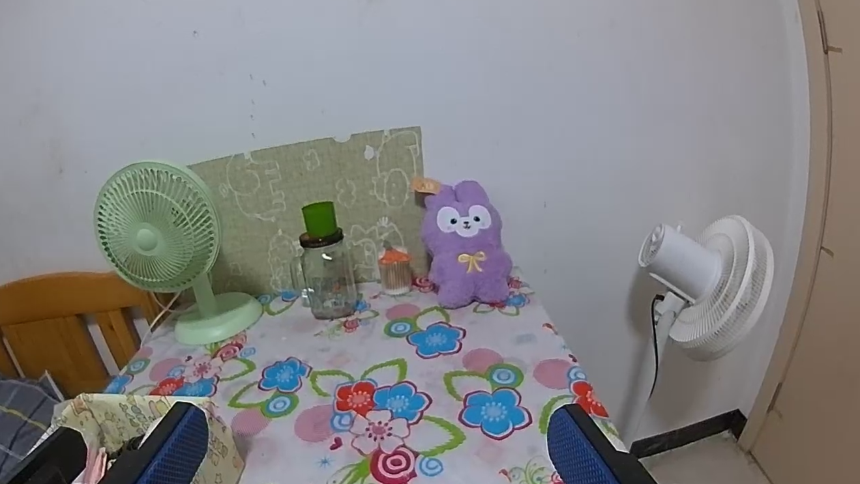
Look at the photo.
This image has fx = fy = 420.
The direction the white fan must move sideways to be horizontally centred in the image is left.
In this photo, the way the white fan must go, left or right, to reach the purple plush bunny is left.
